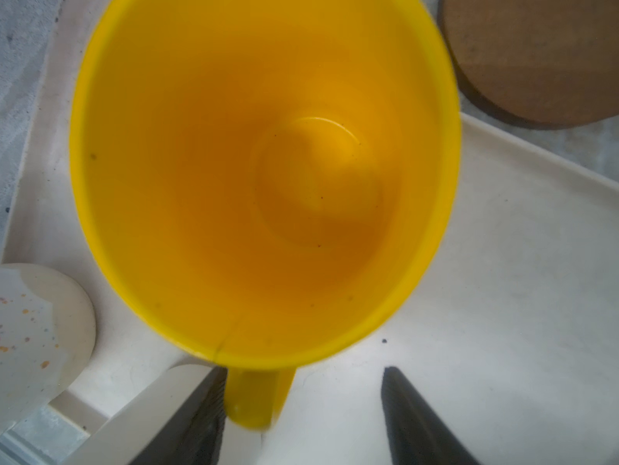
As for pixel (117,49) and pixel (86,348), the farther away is pixel (86,348).
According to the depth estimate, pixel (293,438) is 16.6 cm from the camera.
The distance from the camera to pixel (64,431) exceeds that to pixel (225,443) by 7.2 cm.
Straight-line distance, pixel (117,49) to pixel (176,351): 17.0 cm.
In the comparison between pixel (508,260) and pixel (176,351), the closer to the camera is pixel (508,260).
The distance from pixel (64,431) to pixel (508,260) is 33.1 cm.
